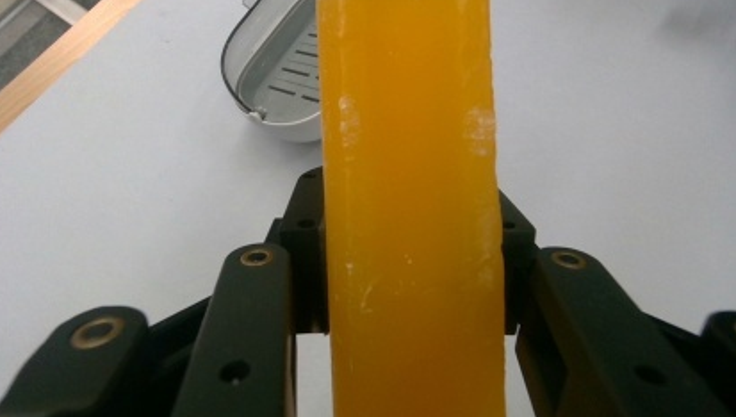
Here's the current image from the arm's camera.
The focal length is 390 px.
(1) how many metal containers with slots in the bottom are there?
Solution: just one
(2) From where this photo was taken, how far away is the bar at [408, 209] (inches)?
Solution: Approximately 3.0 inches
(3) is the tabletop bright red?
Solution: no, it's a pale grey-white
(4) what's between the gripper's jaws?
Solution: a long orange-yellow block
